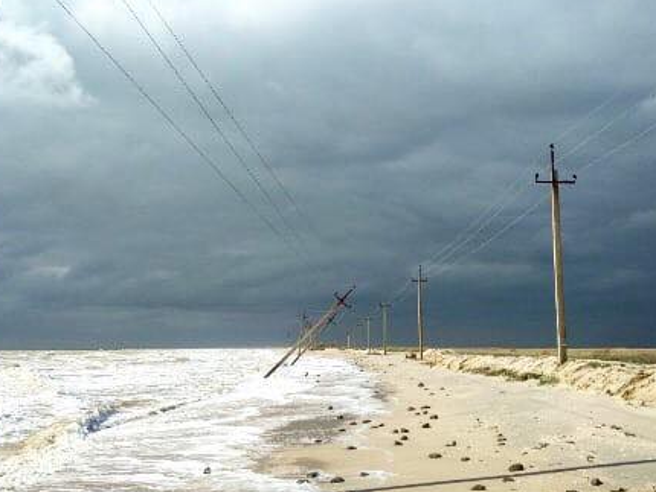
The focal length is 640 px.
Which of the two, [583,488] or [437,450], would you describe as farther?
[437,450]

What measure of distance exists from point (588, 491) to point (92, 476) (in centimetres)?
830

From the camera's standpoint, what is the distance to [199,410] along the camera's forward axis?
23680 millimetres

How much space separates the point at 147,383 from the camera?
42.2 meters

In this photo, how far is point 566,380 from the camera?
91.9ft

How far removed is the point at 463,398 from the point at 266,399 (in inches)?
356

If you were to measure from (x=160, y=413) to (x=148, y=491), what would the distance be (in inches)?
525

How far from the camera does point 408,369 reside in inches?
2267

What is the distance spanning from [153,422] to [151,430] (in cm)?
199

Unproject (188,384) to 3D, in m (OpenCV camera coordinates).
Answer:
(-8.62, 8.55, 39.30)

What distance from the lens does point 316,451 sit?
13.8 m

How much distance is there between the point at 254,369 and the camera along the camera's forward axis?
223ft

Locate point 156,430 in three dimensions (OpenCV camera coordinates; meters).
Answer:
(-4.93, 5.29, 18.27)

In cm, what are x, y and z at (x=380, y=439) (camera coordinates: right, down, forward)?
(123, 459, 1538)

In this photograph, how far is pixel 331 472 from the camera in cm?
1136

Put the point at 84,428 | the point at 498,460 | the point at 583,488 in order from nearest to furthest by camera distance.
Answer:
the point at 583,488
the point at 498,460
the point at 84,428

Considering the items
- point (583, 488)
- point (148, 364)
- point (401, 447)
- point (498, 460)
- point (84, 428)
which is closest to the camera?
point (583, 488)

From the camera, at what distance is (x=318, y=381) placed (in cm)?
4404

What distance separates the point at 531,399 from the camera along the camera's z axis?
21.7 metres

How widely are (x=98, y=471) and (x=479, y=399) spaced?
14812 millimetres

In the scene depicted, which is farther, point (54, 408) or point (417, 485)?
point (54, 408)

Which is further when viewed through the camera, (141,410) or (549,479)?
(141,410)

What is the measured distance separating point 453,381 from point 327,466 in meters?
25.6
